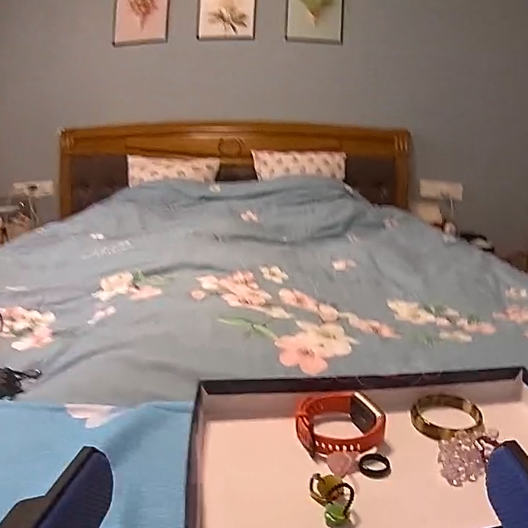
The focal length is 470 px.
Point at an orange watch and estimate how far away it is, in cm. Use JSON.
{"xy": [358, 408], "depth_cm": 36.1}
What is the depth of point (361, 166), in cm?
222.5
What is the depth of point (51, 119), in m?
2.103
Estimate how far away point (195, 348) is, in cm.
59.6
